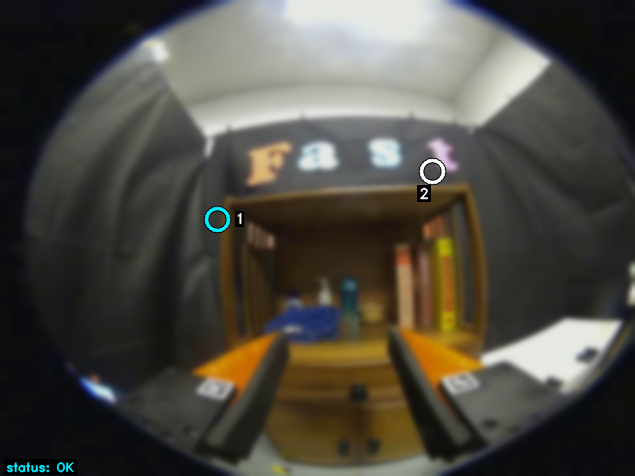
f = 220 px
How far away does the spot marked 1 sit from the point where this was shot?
125.2 cm
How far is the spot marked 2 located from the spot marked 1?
141.2 cm
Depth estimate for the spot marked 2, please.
120.3 cm
